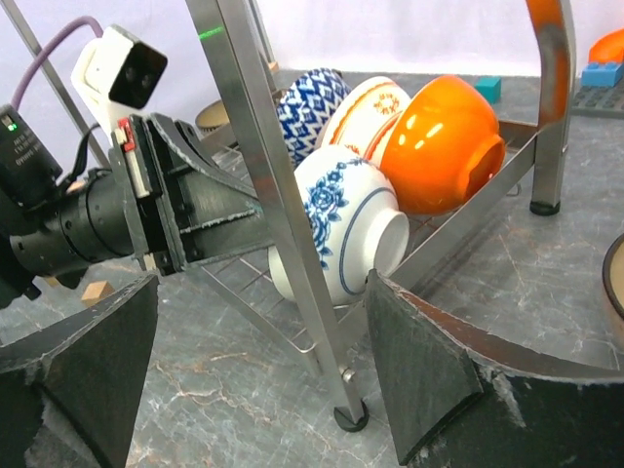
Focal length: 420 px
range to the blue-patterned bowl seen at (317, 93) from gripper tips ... 30.4 cm.
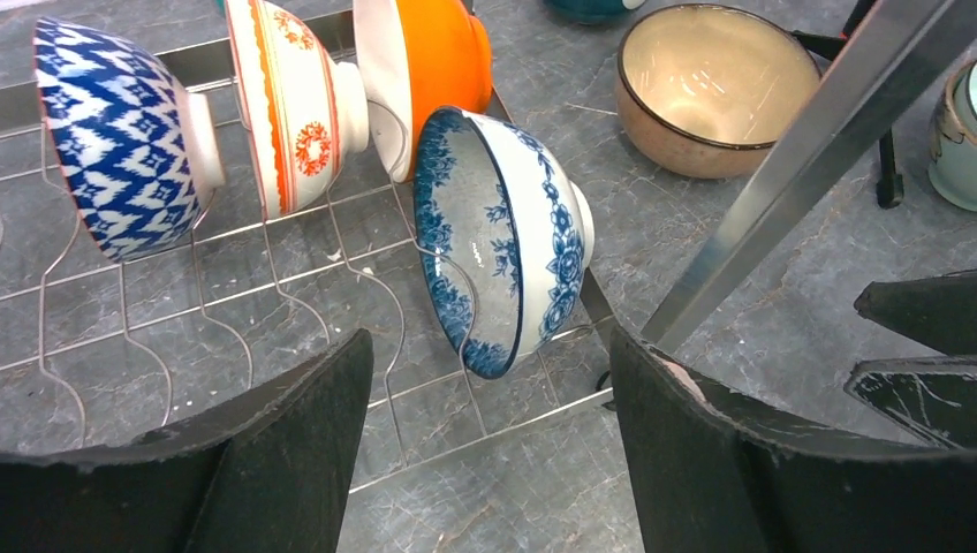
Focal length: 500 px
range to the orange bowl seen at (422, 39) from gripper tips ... 14.9 cm.
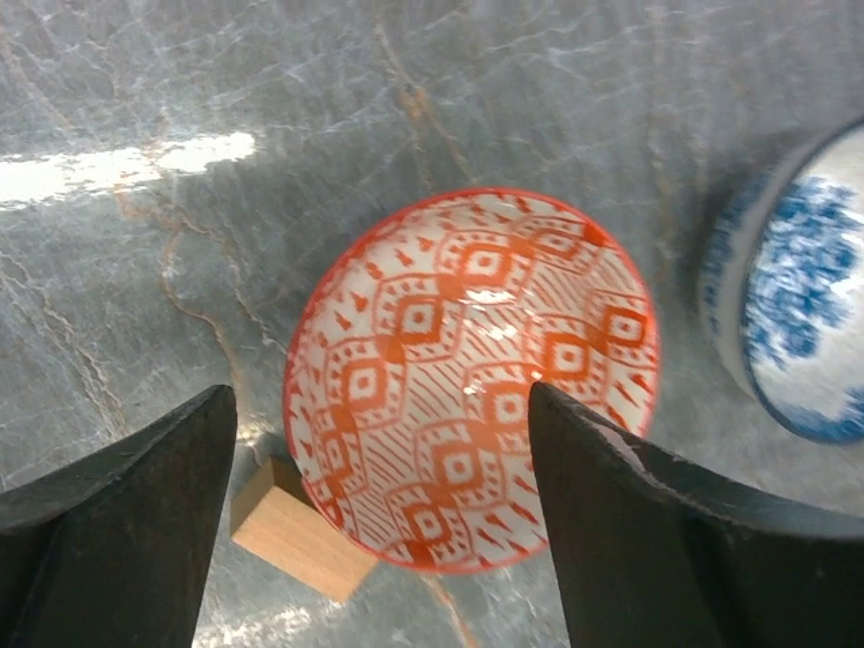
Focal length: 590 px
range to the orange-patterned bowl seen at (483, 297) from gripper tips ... 7.8 cm.
